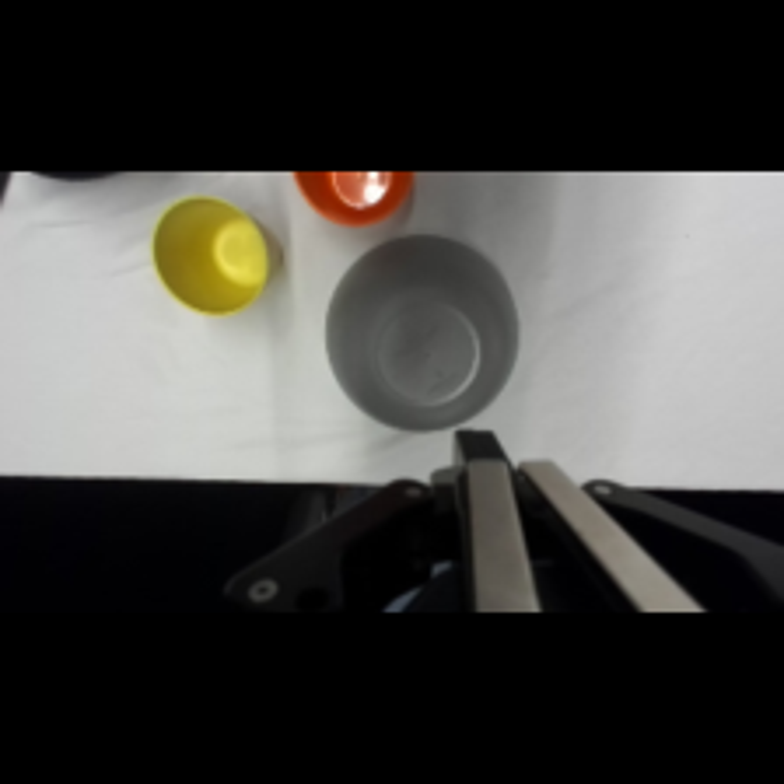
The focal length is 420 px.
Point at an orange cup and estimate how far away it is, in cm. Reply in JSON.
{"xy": [355, 201], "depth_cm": 35.1}
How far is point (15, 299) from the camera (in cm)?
37.9
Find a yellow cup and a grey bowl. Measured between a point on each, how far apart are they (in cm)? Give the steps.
Yellow cup: pixel (215, 257), depth ≈ 36.3 cm
Grey bowl: pixel (421, 330), depth ≈ 32.8 cm
Difference across the image ≈ 18.8 cm
Depth difference = 36.3 - 32.8 = 3.5 cm
Distance = √(difference across the image² + depth difference²) = √(18.8² + 3.5²) = 19.1 cm
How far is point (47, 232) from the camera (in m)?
0.36
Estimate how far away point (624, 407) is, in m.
0.42
